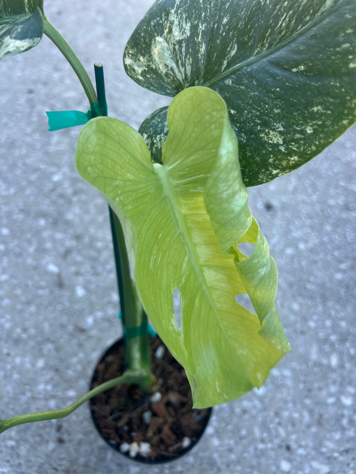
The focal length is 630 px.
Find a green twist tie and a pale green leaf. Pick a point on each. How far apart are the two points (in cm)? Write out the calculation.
Green twist tie: at (74, 116), depth ≈ 43.2 cm
Pale green leaf: at (189, 241), depth ≈ 41.2 cm
Offset across the image ≈ 11.7 cm
Depth offset = 43.2 − 41.2 = 2.0 cm
Straight-line distance = √(offset across the image² + depth offset²) = √(11.7² + 2.0²) = 11.9 cm
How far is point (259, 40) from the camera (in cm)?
41.9
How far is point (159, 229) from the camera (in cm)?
40.3
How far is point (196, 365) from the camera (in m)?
0.405
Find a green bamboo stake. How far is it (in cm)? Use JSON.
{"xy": [122, 273], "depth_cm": 52.2}
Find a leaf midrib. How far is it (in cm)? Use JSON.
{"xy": [186, 236], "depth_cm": 41.1}
